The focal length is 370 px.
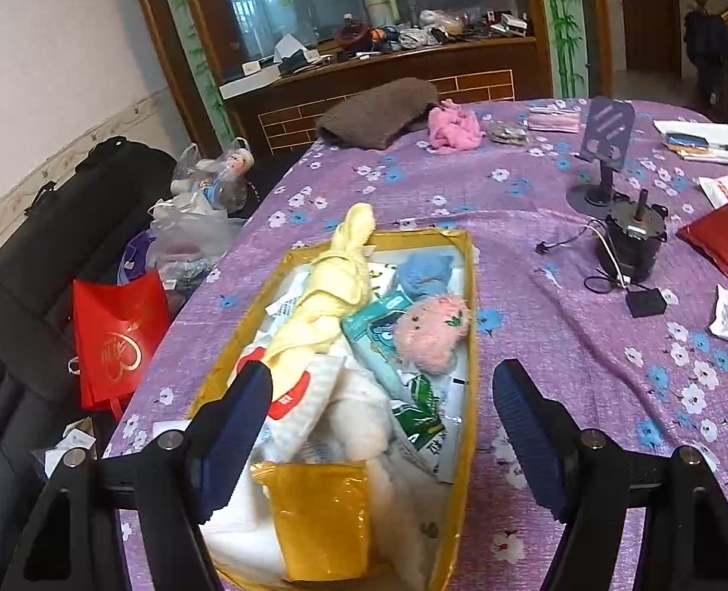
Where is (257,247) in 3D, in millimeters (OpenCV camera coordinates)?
(-130, -57, 435)

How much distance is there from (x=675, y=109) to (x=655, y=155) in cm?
30.8

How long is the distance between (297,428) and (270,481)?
0.122 feet

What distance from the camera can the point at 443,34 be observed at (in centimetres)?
99.2

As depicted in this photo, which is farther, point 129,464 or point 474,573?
point 474,573

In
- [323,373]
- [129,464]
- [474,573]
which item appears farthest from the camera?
[323,373]

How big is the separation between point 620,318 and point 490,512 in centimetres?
18.7

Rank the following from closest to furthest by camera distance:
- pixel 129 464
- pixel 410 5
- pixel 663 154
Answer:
pixel 129 464, pixel 663 154, pixel 410 5

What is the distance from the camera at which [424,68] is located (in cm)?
104.9

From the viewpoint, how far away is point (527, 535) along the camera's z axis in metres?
0.163

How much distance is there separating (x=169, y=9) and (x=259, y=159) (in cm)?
88.0

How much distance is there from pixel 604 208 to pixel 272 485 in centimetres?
42.5

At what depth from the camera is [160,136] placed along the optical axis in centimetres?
147.1

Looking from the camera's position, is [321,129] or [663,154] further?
[321,129]

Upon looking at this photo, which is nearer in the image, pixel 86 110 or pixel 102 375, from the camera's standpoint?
pixel 102 375

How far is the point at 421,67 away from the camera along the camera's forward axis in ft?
3.439

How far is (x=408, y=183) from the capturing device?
49.1 cm

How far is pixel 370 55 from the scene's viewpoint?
3.527 feet

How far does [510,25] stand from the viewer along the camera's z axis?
92.0 cm

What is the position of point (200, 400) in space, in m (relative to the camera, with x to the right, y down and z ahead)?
(-0.125, 0.081, 0.255)

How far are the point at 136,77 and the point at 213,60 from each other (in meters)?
0.502

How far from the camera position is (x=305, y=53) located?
1125 millimetres

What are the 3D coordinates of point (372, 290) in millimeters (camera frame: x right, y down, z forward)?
(7, -4, 312)
